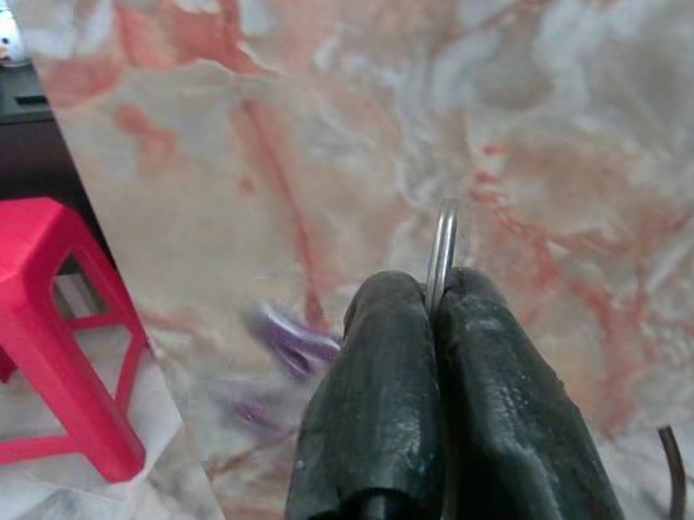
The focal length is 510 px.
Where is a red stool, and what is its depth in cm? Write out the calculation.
Pixel: (32, 234)
Opposite edges: (66, 208), (66, 452)
Size in pixels = 452 − 208 = 244 px
Real size ≈ 43.2 cm
Depth = focal length × real size ÷ size in pixels = 510 × 43.2 ÷ 244 = 90.3 cm
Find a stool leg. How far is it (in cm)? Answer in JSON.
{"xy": [54, 364], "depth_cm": 81.0}
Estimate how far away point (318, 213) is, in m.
0.41
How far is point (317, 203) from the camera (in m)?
0.40
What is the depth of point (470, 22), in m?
0.35
